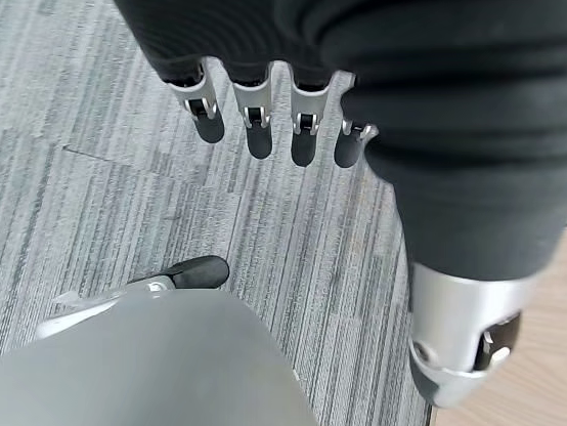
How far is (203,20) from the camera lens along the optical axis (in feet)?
0.249

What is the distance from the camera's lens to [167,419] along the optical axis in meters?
0.114

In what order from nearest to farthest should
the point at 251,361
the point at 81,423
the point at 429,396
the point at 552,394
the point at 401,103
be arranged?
the point at 401,103 → the point at 429,396 → the point at 81,423 → the point at 251,361 → the point at 552,394

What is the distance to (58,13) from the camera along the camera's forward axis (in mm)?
609

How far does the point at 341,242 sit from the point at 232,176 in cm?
25.8

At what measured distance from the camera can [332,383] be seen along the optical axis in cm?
62.5

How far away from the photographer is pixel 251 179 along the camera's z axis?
2.112ft

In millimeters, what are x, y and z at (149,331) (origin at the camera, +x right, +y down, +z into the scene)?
(-72, 64, 169)

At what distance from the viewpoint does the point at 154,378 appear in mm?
134

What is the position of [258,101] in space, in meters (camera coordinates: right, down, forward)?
(-0.012, -0.052, 0.159)

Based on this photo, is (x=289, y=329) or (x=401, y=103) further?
(x=289, y=329)

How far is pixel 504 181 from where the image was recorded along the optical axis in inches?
1.94

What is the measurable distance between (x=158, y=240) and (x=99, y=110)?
9.96 inches

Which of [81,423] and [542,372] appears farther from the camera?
[542,372]

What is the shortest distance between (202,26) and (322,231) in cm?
59.9

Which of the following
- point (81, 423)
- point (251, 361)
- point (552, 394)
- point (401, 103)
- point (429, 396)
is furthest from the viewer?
point (552, 394)

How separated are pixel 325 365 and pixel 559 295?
0.408 meters

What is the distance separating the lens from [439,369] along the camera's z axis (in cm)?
7.1

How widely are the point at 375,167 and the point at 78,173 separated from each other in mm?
638

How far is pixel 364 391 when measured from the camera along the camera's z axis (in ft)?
2.094

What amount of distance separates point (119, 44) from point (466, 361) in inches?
28.93

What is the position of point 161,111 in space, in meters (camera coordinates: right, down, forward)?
(-0.228, -0.188, 0.623)
